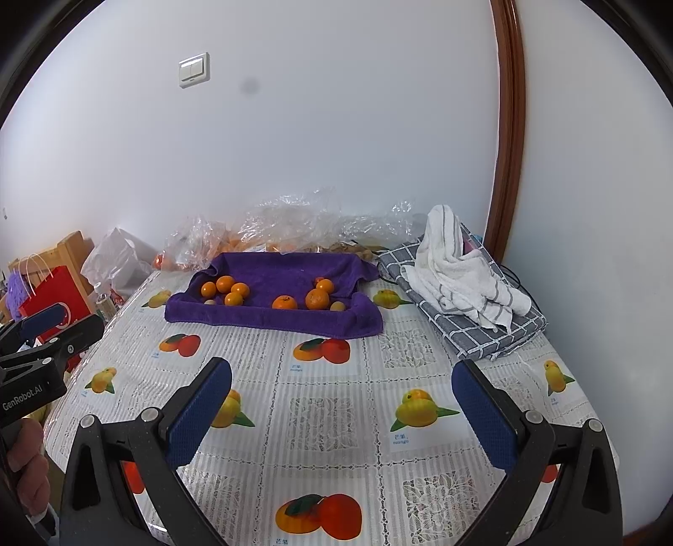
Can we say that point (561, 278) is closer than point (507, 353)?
No

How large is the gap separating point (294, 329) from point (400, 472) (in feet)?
0.872

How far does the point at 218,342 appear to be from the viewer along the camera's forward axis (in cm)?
38.1

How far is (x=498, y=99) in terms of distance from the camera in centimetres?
45.5

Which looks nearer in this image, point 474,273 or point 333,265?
point 474,273

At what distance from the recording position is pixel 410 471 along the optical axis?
0.211 metres

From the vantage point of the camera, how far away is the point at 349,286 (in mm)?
480

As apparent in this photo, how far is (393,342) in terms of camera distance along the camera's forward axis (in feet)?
1.259

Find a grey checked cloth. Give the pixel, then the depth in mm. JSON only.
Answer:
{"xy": [475, 332], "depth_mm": 358}

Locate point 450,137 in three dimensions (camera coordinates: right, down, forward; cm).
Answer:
(27.3, -36.9, 53.3)

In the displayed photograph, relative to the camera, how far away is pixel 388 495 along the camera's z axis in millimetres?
190

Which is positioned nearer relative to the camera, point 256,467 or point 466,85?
point 256,467

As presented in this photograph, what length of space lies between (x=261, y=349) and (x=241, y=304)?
11.1 centimetres

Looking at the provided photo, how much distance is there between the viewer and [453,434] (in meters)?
0.242

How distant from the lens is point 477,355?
326 millimetres

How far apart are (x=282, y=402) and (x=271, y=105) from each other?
0.616 m

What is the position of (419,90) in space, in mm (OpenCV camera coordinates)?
(186, -465, 470)

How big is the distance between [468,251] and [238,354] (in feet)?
1.455

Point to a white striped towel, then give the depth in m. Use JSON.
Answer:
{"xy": [459, 273], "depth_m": 0.406}

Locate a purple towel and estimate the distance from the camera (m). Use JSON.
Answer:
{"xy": [269, 321], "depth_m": 0.404}
